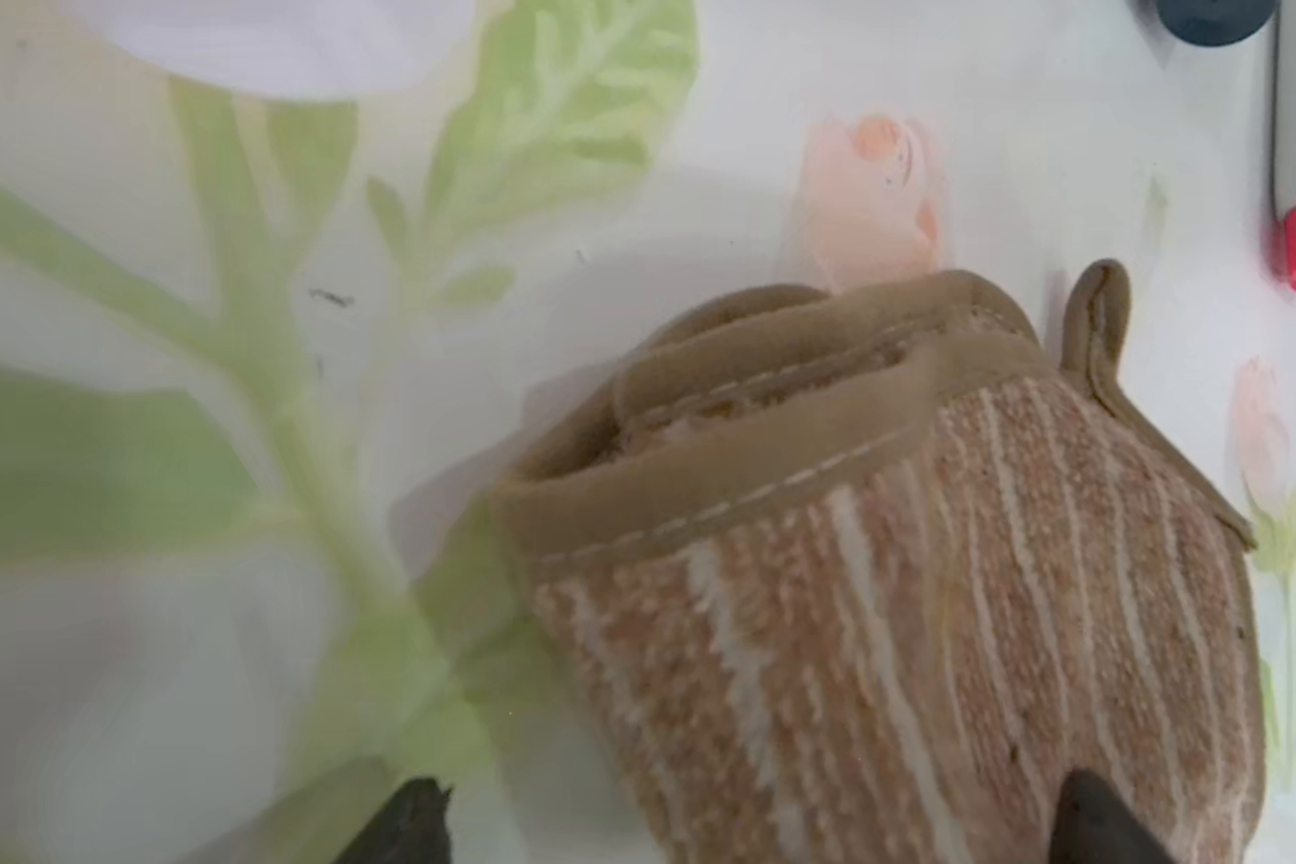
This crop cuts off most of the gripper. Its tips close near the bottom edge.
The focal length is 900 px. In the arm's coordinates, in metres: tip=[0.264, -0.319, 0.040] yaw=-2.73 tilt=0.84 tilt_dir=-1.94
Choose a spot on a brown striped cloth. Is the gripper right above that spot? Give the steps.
Brown striped cloth: pixel (890, 591)
Going straight down, the gripper lands at: (769, 836)
Offset right in the picture ~ 0.008 m
Offset up in the picture ~ 0.025 m
Picture right, in the arm's axes = (cos(yaw), sin(yaw)) = (cos(-2.73), sin(-2.73)) = (-0.916, -0.400)
Picture up, in the arm's axes = (-sin(yaw), cos(yaw)) = (0.400, -0.916)
Move = offset right * picture right + offset up * picture up = 0.008 * (-0.916, -0.400) + 0.025 * (0.400, -0.916) = (0.003, -0.026) m
Goal = tip + move = (0.264, -0.319) + (0.003, -0.026) = (0.267, -0.345) m
Distance to move = sqrt(0.003**2 + (-0.026)**2) = 0.026 m
Lined up (within 0.02 m)? 0.026 >= 0.02, so no
